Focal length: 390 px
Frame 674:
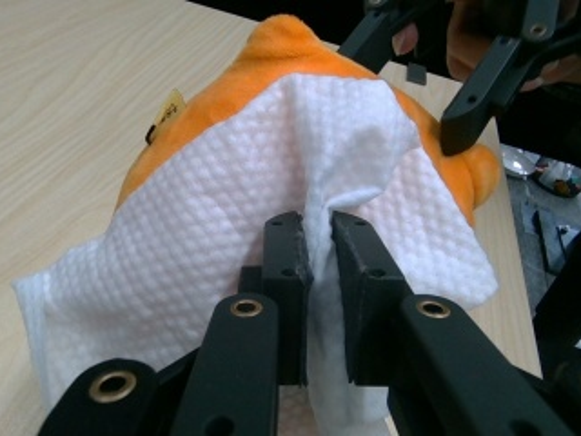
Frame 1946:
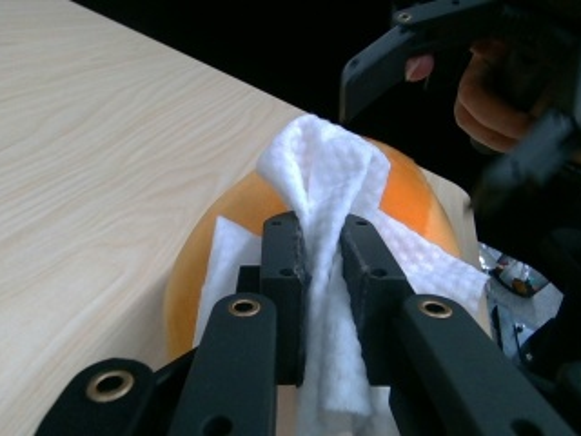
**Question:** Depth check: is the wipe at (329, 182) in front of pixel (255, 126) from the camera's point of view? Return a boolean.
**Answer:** true

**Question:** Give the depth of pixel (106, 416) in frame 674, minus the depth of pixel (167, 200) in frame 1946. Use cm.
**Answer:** -21.9

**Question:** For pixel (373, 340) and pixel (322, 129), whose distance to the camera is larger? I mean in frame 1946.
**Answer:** pixel (322, 129)

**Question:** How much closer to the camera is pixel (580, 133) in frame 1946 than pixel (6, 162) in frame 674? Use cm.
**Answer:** 9.9

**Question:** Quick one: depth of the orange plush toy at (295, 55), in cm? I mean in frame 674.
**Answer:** 11.8

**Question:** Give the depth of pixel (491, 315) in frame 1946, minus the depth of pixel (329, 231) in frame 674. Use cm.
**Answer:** 131.7

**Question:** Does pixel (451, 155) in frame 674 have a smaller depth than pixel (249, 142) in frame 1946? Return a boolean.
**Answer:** true

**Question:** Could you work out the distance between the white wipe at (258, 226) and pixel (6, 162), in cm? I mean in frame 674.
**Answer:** 21.3

